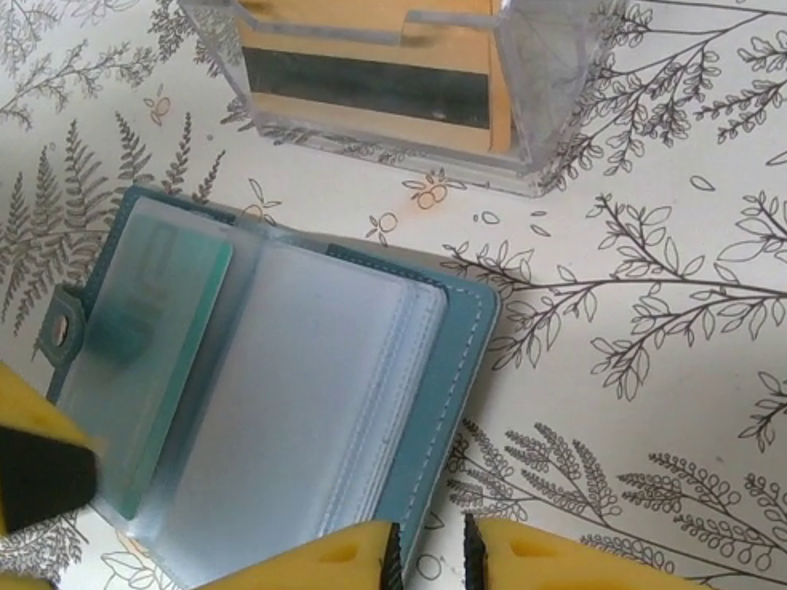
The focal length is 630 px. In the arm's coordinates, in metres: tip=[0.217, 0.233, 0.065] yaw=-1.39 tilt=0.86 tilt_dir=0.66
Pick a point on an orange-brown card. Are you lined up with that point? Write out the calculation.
Orange-brown card: at (357, 7)
Where the gripper would land, going straight down: (543, 531)
Offset right in the picture ≈ -0.025 m
Offset up in the picture ≈ 0.124 m
Picture right, in the arm's axes = (cos(yaw), sin(yaw)) = (cos(-1.39), sin(-1.39)) = (0.180, -0.984)
Picture up, in the arm's axes = (-sin(yaw), cos(yaw)) = (0.984, 0.180)
Move = offset right × picture right + offset up × picture up = -0.025 × (0.180, -0.984) + 0.124 × (0.984, 0.180) = (0.118, 0.047) m
Target = tip + move = (0.217, 0.233) + (0.118, 0.047) = (0.335, 0.280) m
Distance to move = √(0.118² + 0.047²) = 0.127 m
Lined up (within 0.02 m)? 0.127 ≥ 0.02, so no
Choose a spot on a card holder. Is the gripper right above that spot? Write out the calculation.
Card holder: at (293, 382)
Where the gripper would land, going straight down: (543, 531)
Offset right in the picture ≈ -0.057 m
Offset up in the picture ≈ 0.037 m
Picture right, in the arm's axes = (cos(yaw), sin(yaw)) = (cos(-1.39), sin(-1.39)) = (0.180, -0.984)
Picture up, in the arm's axes = (-sin(yaw), cos(yaw)) = (0.984, 0.180)
Move = offset right × picture right + offset up × picture up = -0.057 × (0.180, -0.984) + 0.037 × (0.984, 0.180) = (0.026, 0.063) m
Target = tip + move = (0.217, 0.233) + (0.026, 0.063) = (0.243, 0.296) m
Distance to move = √(0.026² + 0.063²) = 0.068 m
Lined up (within 0.02 m)? 0.068 ≥ 0.02, so no
